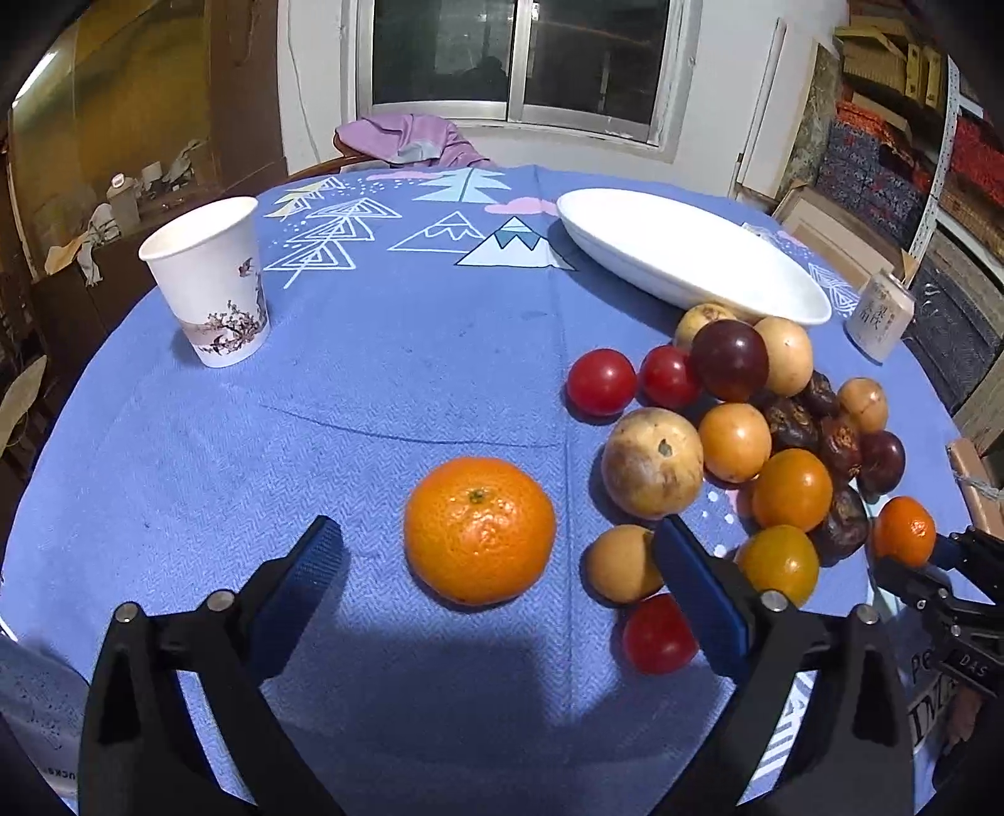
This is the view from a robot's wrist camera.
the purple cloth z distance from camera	31.9 inches.
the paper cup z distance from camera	5.7 inches.
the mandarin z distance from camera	3.9 inches.
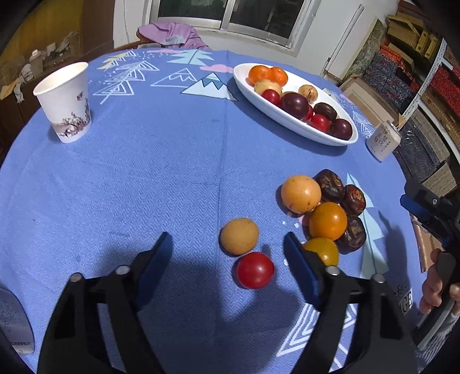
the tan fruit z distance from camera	4.7 inches.
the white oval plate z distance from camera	7.7 inches.
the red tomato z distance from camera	4.2 inches.
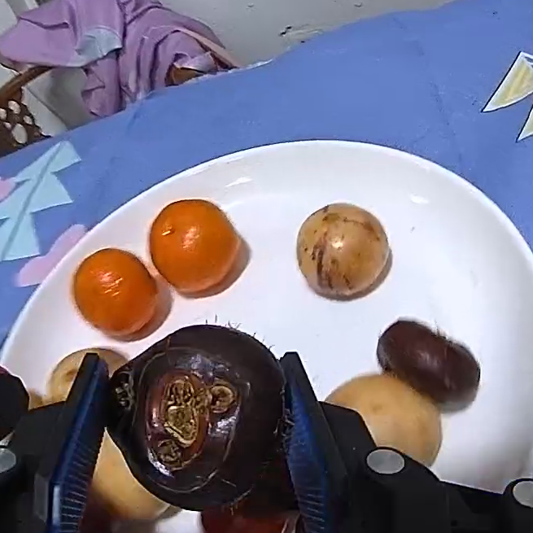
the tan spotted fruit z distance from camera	8.4 inches.
